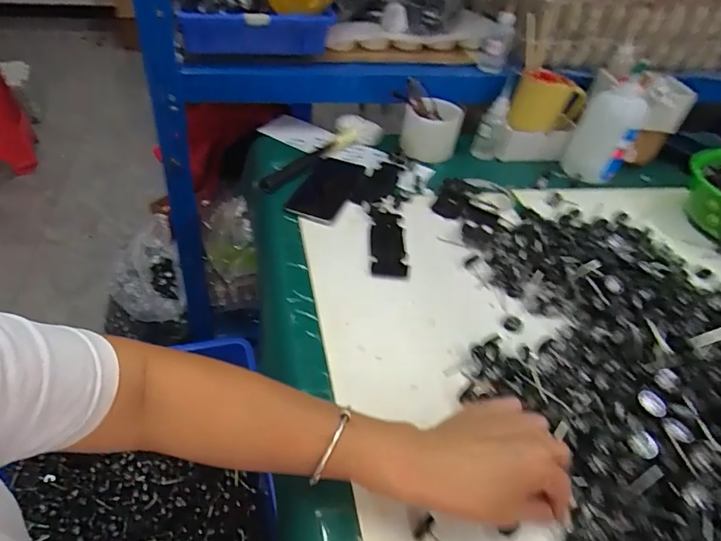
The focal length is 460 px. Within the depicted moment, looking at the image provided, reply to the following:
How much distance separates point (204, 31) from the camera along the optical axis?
2.263 feet

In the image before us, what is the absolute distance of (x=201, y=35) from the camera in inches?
27.39

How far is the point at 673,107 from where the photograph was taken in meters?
0.80

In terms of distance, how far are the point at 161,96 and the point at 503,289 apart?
61.4 centimetres

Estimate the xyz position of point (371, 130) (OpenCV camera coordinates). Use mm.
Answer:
(15, -241, 807)

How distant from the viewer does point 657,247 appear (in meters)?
0.67

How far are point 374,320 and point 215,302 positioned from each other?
2.250 feet

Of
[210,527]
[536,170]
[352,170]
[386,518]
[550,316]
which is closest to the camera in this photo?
[386,518]

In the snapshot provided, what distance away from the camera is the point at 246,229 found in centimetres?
92.3

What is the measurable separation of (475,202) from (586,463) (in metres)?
0.39

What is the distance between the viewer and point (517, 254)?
615mm

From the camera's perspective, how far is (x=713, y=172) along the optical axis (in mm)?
720

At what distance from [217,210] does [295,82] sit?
0.999 feet

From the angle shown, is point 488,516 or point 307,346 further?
point 307,346

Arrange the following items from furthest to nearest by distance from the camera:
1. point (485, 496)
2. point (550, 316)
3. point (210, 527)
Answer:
point (210, 527)
point (550, 316)
point (485, 496)

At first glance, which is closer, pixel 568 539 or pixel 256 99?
pixel 568 539

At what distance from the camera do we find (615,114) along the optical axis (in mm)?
734

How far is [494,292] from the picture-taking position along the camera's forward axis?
1.866 ft

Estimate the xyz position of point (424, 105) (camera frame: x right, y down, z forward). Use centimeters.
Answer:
(10.5, -28.6, 82.6)

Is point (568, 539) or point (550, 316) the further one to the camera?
point (550, 316)

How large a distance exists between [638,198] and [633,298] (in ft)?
1.00

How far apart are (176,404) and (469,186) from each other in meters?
0.56

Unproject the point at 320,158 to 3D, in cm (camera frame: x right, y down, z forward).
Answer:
(-6.9, -17.8, 73.6)
